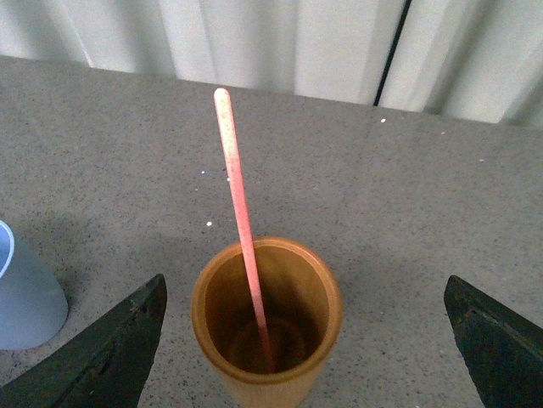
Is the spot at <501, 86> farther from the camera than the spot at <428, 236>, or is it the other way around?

the spot at <501, 86>

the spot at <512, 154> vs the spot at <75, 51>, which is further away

the spot at <75, 51>

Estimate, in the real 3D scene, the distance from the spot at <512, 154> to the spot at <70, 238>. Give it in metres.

0.54 m

